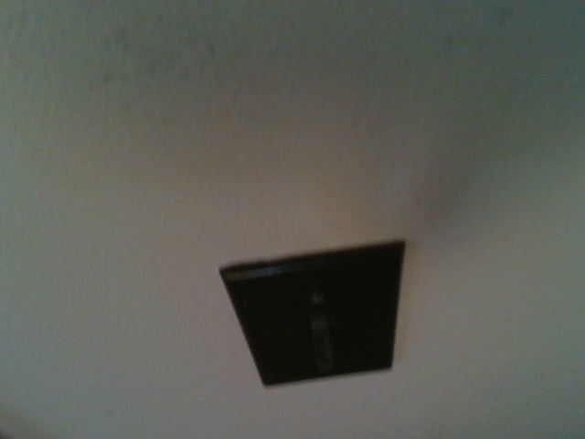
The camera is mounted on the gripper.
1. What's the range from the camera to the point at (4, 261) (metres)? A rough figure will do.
Roughly 0.16 metres.
